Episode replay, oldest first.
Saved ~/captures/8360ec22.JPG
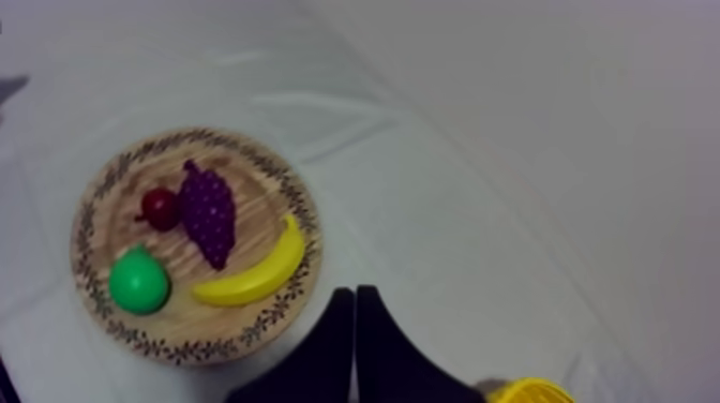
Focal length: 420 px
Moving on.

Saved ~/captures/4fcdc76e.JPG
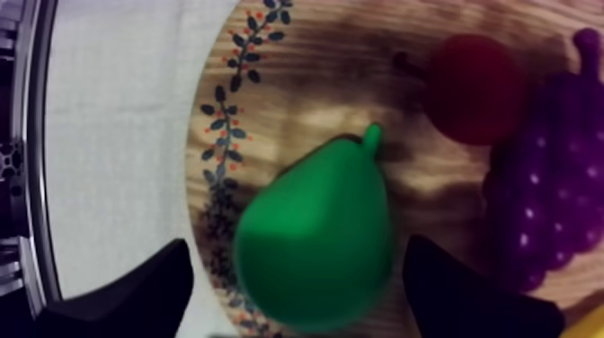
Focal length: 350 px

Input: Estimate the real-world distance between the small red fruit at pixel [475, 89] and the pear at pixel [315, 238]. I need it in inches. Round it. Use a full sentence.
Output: A straight line from the small red fruit at pixel [475, 89] to the pear at pixel [315, 238] would be 3 inches long.
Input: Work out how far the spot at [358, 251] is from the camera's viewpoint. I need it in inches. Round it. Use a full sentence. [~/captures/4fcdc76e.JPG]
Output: The spot at [358, 251] sits 5 inches from the camera.
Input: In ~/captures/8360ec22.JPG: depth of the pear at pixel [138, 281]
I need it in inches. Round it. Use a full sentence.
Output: Seen from the camera, the pear at pixel [138, 281] lies at a depth of 14 inches.
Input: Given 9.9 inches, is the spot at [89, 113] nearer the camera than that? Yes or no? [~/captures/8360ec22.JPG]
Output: No
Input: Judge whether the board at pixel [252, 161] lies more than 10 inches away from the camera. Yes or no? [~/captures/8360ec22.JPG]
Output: Yes
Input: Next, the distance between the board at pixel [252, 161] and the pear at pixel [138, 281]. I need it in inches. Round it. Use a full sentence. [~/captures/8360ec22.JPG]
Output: The Euclidean distance from the board at pixel [252, 161] to the pear at pixel [138, 281] measures 8 inches.
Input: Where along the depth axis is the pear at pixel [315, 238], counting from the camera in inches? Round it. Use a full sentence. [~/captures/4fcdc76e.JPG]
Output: The image puts the pear at pixel [315, 238] at a depth of 5 inches.
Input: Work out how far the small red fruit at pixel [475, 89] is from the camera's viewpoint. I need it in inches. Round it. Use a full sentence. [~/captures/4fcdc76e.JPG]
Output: The small red fruit at pixel [475, 89] is at a depth of 5 inches.
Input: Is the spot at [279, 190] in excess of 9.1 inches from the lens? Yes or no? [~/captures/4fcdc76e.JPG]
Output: No
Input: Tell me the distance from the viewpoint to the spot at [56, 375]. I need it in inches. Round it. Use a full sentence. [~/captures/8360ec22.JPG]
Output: The spot at [56, 375] appears at a camera distance of 13 inches.
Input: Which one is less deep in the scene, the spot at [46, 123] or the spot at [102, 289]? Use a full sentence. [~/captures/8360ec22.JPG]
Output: Of the spot at [46, 123] and the spot at [102, 289], the camera is closer to the spot at [102, 289].
